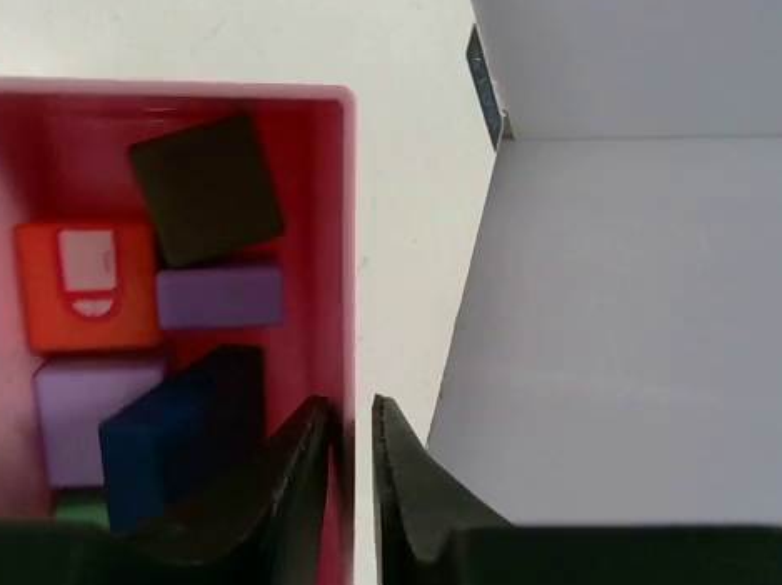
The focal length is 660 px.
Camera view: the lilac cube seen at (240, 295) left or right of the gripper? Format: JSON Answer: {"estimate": "left"}
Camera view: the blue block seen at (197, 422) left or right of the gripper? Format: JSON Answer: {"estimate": "left"}
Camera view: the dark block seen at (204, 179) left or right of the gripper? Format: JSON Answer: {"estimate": "left"}
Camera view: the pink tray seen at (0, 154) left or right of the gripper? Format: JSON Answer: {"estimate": "left"}
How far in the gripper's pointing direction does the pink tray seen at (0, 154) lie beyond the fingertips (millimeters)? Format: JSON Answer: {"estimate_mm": 33}
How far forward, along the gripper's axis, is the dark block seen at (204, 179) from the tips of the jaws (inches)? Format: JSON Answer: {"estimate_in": 1.4}
